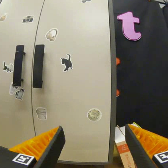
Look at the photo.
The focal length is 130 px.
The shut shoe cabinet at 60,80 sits 15.6 in from the camera.
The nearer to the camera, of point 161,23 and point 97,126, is point 97,126.
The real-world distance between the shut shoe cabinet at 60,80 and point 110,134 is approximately 10.8 in.
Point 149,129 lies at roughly 32.5 in from the camera.
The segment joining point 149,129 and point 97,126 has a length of 25.8 in.
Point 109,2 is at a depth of 15.2 in.
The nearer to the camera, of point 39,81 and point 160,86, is point 39,81.
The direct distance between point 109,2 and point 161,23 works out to 29.1 in.
